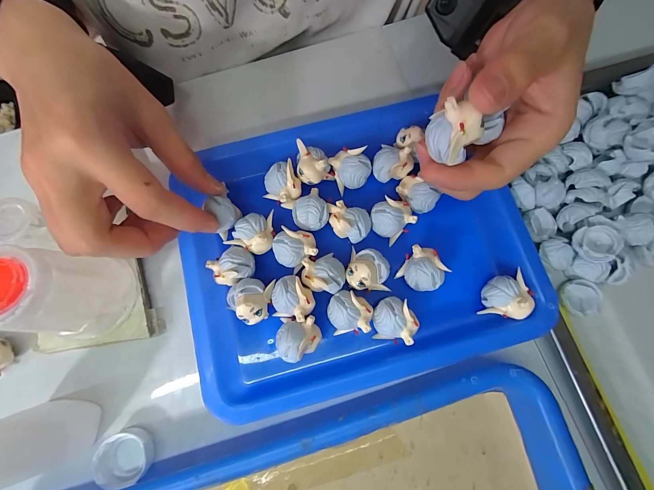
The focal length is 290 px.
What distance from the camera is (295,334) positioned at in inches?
6.93

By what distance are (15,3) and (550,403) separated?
0.359 metres

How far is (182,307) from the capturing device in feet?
0.671

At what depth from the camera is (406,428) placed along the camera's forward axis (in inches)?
7.24

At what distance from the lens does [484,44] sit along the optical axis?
0.586ft

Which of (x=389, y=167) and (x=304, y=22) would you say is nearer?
(x=389, y=167)

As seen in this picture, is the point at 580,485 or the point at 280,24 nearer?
the point at 580,485

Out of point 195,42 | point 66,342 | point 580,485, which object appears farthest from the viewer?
point 195,42

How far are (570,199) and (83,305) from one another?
0.315 m

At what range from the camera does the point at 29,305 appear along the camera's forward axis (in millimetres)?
138

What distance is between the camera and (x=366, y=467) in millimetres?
178

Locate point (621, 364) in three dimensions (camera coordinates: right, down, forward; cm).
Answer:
(19.4, 7.9, 19.3)

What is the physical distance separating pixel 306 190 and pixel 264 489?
190 mm

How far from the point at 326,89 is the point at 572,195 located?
201mm

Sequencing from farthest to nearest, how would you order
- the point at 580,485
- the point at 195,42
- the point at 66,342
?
the point at 195,42 → the point at 66,342 → the point at 580,485

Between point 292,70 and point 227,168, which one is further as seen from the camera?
point 292,70

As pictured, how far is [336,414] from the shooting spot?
0.165 meters

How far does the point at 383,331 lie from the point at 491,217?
0.107 m

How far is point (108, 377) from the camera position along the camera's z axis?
0.639 ft

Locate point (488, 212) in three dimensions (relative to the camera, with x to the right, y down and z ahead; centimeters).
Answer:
(11.1, -2.3, 20.1)

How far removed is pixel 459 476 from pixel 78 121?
0.275 m

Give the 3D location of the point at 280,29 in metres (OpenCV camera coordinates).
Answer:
(-0.036, -0.165, 0.224)

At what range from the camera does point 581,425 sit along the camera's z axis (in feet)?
0.577
